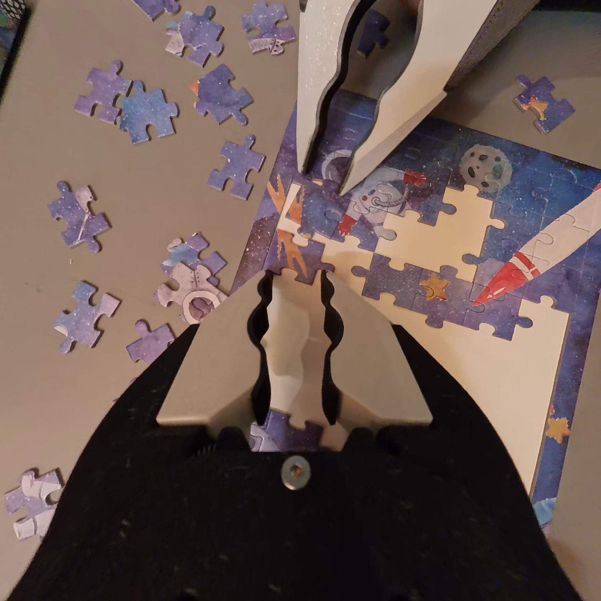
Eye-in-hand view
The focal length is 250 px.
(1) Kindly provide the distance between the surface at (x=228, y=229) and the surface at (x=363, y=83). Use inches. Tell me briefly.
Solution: Measured point to point, the surface at (x=228, y=229) and the surface at (x=363, y=83) are 5.2 in apart.
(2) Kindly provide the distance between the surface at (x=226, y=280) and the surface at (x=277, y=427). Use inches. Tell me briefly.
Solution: Measured point to point, the surface at (x=226, y=280) and the surface at (x=277, y=427) are 3.6 in apart.
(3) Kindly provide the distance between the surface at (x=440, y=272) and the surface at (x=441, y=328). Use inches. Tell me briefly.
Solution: Measured point to point, the surface at (x=440, y=272) and the surface at (x=441, y=328) are 1.4 in apart.
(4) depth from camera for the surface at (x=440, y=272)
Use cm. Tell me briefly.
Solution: In this image, the depth of the surface at (x=440, y=272) is roughly 15.6 cm.
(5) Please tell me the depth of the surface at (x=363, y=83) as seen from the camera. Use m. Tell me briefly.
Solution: From the viewpoint of this photo, the surface at (x=363, y=83) is 0.165 m away.
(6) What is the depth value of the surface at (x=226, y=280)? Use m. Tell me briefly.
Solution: The depth of the surface at (x=226, y=280) is 0.154 m.
